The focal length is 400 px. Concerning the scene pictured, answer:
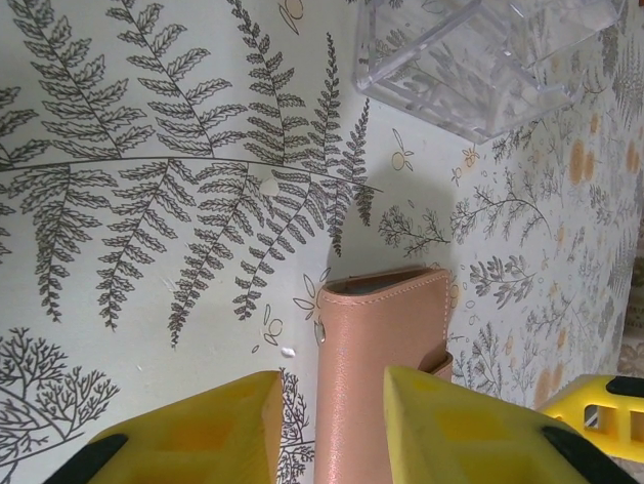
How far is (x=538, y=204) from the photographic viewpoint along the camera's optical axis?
0.953ft

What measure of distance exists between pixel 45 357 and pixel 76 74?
6.5 centimetres

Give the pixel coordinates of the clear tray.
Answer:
[486,56]

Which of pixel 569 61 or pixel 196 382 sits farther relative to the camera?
pixel 569 61

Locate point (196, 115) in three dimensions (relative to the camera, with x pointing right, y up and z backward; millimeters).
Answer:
(-34, 35, -109)

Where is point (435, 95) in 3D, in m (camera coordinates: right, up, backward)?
(0.051, 0.066, -0.179)

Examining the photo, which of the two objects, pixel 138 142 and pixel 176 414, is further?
pixel 138 142

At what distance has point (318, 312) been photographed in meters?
0.15

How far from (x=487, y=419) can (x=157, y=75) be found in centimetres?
10.7

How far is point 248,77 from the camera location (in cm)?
11.9

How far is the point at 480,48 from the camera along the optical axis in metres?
0.20

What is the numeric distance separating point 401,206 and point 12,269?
0.456ft

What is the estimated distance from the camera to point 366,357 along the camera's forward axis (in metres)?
0.14

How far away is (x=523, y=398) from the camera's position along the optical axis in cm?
31.9

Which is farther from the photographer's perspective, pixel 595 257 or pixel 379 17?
pixel 595 257

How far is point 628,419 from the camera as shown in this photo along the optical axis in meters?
0.13

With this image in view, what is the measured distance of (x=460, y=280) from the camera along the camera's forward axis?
22.2cm
